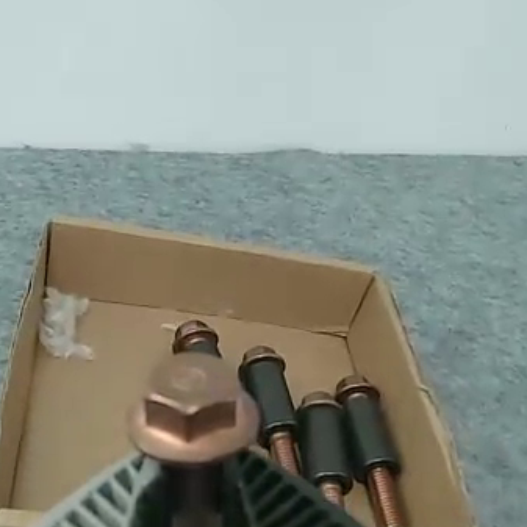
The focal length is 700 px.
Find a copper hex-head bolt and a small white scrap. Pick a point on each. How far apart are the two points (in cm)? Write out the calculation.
Copper hex-head bolt: at (377, 460), depth ≈ 27.9 cm
Small white scrap: at (61, 308), depth ≈ 30.0 cm
Difference across the image ≈ 14.4 cm
Depth difference = 30.0 - 27.9 = 2.1 cm
Straight-line distance = sqrt(difference across the image^2 + depth difference^2) = sqrt(14.4^2 + 2.1^2) = 14.6 cm
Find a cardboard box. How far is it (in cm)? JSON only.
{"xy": [329, 315], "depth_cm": 34.6}
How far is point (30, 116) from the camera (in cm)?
42.6
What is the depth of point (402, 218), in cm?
46.4
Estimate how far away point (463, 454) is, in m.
0.31
